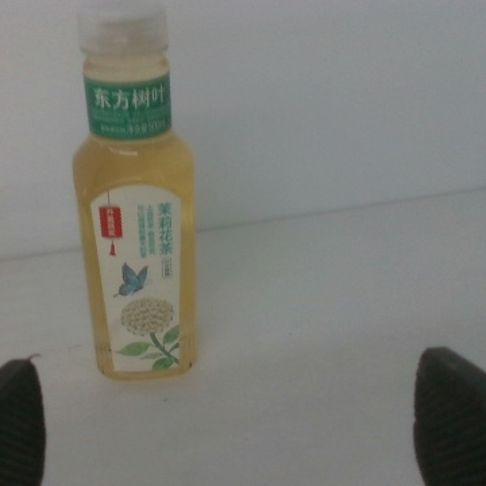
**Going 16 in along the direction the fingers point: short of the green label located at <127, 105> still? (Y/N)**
N

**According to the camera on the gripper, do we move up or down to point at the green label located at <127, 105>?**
Camera frame says up.

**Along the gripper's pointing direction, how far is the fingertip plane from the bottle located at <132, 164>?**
It's 7.4 in.

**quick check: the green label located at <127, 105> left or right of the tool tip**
Left.

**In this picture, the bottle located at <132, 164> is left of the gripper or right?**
Looks like left.

